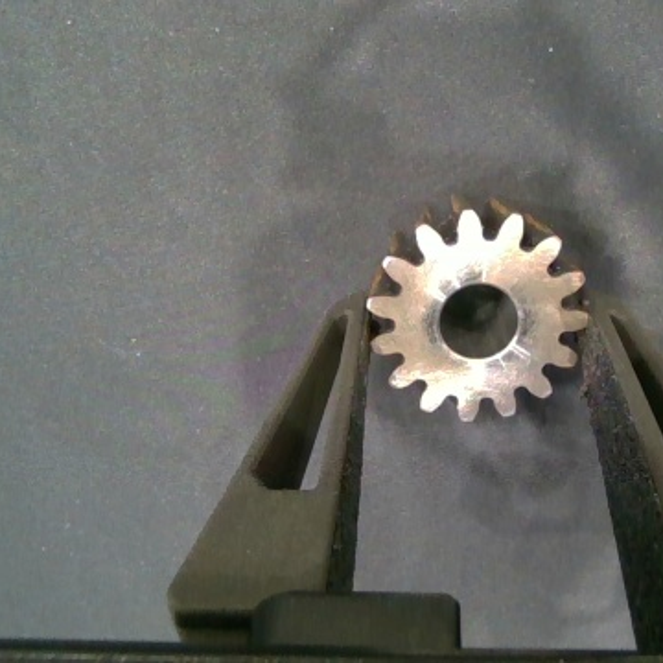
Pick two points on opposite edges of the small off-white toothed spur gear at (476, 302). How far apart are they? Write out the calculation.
Physical span ≈ 4.0 cm
Endpoints: (465, 210), (489, 398)
Span in pixels = √((489 − 465)² + (398 − 210)²) = 190 px
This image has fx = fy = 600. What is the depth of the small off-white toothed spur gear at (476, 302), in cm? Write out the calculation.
Distance from the camera = focal length × physical span ÷ span in pixels = 600 × 4.0 ÷ 190 = 12.6 cm
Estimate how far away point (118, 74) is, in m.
0.12
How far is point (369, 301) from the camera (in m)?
0.12
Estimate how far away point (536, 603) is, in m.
0.17
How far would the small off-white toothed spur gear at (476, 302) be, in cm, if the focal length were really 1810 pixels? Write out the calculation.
Distance from the camera = focal length × physical span ÷ span in pixels = 1810 × 4.0 ÷ 190 = 38.1 cm
